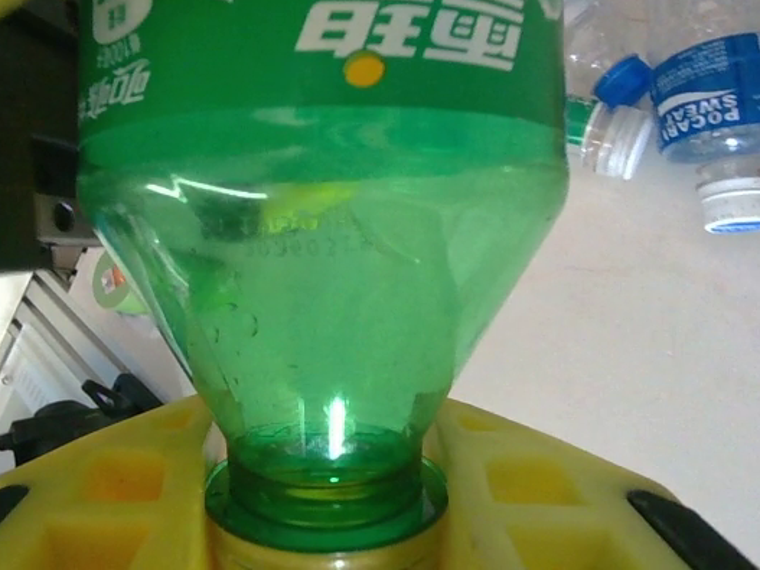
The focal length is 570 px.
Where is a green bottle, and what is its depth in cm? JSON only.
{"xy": [323, 183], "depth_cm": 5.6}
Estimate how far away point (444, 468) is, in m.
0.078
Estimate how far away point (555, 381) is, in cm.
33.4
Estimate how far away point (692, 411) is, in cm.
29.4
